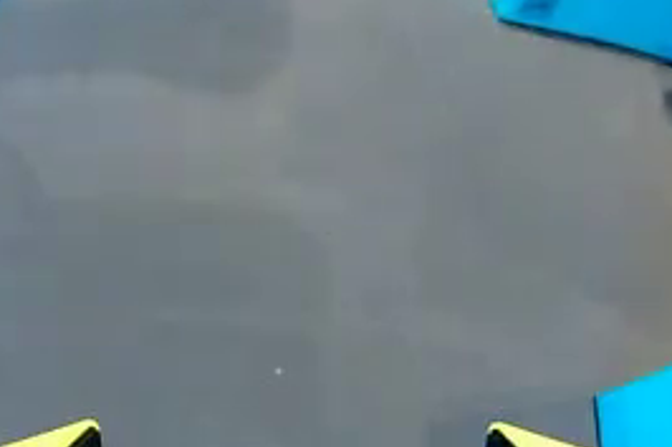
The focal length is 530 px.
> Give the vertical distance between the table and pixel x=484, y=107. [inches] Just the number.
0.0
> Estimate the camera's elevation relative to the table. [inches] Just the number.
13.9
